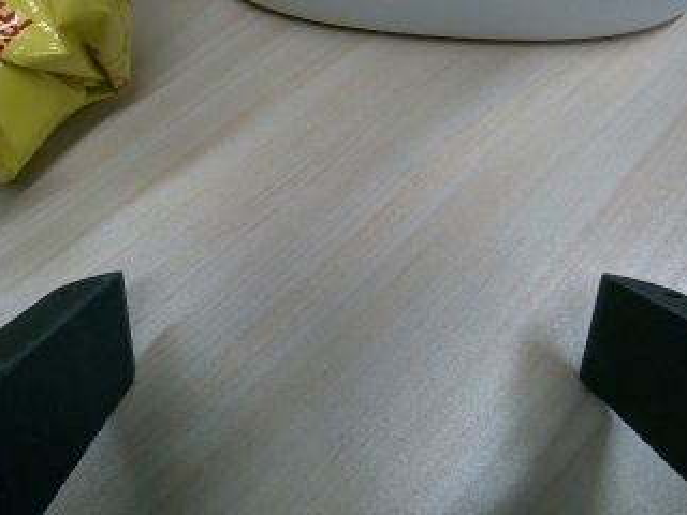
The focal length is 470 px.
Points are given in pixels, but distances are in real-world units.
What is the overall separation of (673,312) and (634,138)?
0.081 metres

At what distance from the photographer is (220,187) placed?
4.61 inches

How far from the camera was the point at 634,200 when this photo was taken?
123 mm

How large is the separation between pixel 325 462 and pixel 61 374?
0.169 feet

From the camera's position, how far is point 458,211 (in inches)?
4.64

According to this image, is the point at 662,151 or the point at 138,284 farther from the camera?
the point at 662,151

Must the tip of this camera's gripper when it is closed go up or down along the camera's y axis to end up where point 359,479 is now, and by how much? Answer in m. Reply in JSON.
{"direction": "down", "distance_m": 0.035}

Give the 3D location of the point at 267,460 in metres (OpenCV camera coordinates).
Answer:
(-0.015, 0.040, 0.090)

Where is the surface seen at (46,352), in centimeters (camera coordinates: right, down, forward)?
(-3.9, 1.3, 5.9)

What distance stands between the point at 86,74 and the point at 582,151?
0.129m

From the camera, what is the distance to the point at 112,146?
0.397ft

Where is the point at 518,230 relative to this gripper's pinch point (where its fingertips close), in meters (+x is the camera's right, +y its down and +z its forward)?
(0.040, -0.014, 0.003)

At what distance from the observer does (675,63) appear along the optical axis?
0.146 meters

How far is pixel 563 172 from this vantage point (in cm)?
12.5

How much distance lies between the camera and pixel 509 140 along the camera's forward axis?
0.129 m

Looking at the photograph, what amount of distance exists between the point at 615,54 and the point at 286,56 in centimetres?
10.0

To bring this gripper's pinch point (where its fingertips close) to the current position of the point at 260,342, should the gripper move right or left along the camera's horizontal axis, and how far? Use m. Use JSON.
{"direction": "left", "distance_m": 0.021}

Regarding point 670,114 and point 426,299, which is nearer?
point 426,299

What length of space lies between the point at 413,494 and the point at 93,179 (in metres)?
0.105

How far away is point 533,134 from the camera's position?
130 millimetres

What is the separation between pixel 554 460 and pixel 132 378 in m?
0.085

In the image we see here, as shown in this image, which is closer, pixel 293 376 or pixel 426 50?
pixel 293 376

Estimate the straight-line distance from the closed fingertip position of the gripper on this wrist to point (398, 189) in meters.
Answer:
0.028

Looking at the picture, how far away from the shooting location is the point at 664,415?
72 millimetres

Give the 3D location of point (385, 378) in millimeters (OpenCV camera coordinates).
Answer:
(9, 25, 99)
